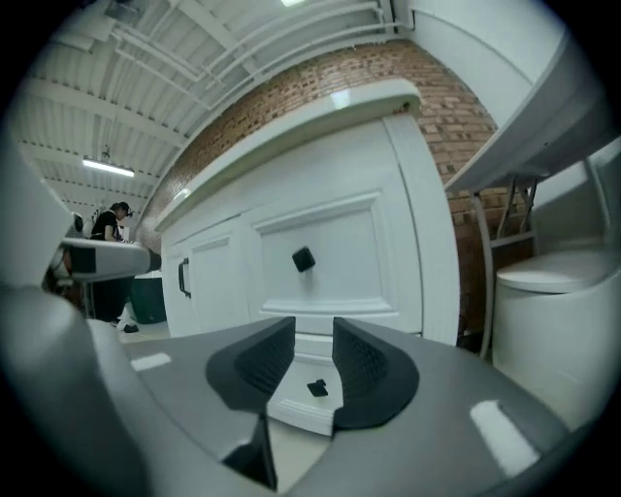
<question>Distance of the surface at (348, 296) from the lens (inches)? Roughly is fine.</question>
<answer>Approximately 7 in</answer>
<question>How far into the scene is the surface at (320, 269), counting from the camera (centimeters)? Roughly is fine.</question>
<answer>Approximately 21 cm</answer>
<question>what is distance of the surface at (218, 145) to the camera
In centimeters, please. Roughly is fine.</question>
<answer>Approximately 125 cm</answer>
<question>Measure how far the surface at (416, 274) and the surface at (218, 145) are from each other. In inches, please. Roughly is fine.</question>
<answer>Approximately 77 in</answer>
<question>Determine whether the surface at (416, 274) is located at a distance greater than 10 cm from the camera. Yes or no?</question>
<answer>Yes</answer>
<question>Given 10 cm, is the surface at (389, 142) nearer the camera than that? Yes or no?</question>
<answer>No</answer>
